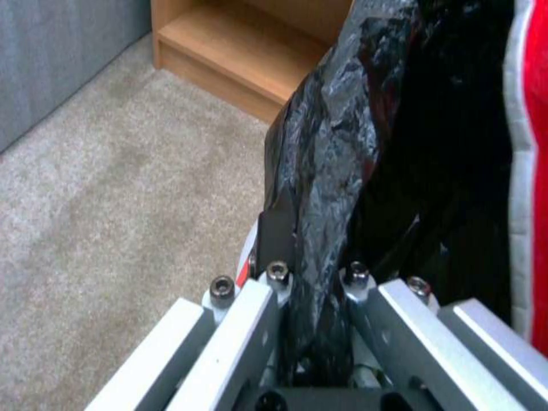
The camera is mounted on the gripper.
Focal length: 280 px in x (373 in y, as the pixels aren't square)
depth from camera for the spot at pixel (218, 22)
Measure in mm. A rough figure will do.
Approx. 665 millimeters.
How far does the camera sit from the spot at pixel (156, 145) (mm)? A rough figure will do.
Approx. 512 millimeters.
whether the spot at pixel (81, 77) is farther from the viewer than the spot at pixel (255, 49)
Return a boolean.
False
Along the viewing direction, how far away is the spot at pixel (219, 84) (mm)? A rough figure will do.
Approx. 609 millimeters.
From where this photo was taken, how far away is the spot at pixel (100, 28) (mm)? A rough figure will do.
Approx. 534 millimeters.
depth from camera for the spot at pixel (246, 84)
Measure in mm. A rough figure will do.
Approx. 582 millimeters.
